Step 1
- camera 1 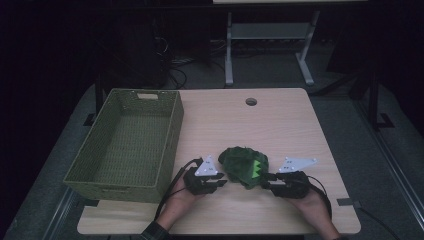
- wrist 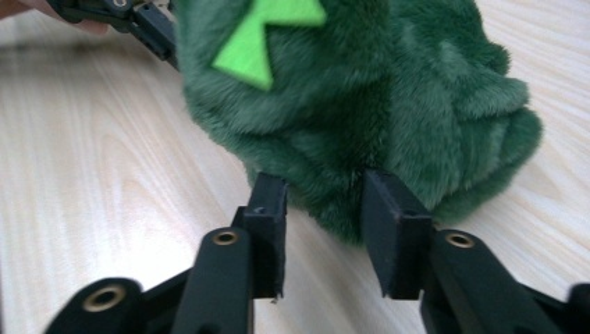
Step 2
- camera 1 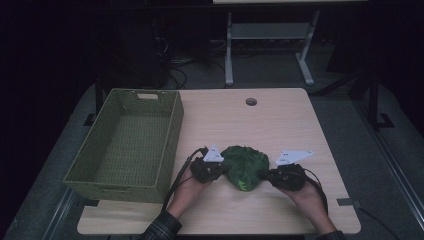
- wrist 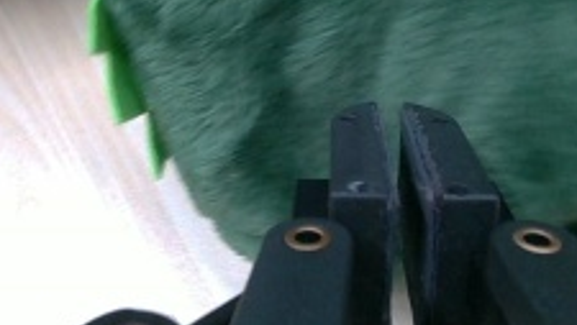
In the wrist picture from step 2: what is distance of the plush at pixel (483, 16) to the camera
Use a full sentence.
The distance between the camera and the plush at pixel (483, 16) comes out to 12.9 centimetres.
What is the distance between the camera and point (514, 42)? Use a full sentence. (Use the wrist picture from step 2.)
The scene depth at point (514, 42) is 12.6 centimetres.
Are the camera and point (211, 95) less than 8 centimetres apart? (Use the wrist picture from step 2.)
no
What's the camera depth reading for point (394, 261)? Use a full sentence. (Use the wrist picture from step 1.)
Point (394, 261) sits 7.4 centimetres from the camera.
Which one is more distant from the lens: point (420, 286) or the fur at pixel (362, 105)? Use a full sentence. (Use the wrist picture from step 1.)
Ranking point (420, 286) and the fur at pixel (362, 105) by depth, the farther comes out as the fur at pixel (362, 105).
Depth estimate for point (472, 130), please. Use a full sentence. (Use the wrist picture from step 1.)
The distance between the lens and point (472, 130) is 11.6 centimetres.
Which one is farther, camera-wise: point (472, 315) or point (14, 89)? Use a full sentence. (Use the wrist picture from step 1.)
Of point (472, 315) and point (14, 89), the one with the larger depth is point (14, 89).
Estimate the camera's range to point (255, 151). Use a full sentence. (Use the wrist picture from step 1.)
Point (255, 151) appears at a camera distance of 9.0 centimetres.
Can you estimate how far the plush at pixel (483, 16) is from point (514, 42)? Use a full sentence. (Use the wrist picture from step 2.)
From point (514, 42) to the plush at pixel (483, 16) it is 1.0 centimetres.
